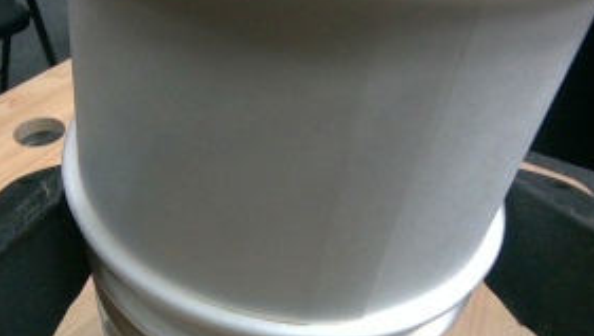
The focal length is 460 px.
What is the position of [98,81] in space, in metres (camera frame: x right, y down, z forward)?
(-0.023, -0.010, 0.051)

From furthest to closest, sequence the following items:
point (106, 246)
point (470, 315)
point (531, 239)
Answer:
point (470, 315) > point (531, 239) > point (106, 246)

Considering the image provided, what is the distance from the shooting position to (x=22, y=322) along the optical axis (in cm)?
6.7

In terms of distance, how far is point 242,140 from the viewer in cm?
4.6

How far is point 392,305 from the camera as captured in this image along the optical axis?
0.063m

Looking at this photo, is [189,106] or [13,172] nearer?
[189,106]

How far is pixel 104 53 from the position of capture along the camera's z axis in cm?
4.8

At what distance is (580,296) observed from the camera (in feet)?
0.257

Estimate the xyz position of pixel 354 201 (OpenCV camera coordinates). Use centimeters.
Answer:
(0.6, 0.4, 4.9)

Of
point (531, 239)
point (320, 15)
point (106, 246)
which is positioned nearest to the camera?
point (320, 15)

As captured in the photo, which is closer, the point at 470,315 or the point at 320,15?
the point at 320,15

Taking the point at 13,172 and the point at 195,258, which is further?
the point at 13,172

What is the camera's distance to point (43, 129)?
445mm

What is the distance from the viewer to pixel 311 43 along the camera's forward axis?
4.0cm

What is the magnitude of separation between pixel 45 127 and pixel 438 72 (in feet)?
1.604

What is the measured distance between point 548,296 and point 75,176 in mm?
82

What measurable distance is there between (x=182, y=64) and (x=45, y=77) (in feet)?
1.849

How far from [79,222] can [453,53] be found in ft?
0.185

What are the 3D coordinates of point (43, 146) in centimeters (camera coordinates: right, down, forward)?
(-25.0, -2.1, 42.5)

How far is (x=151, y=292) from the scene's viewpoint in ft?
0.195

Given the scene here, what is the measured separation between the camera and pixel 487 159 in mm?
54

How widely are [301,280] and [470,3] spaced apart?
0.034 m
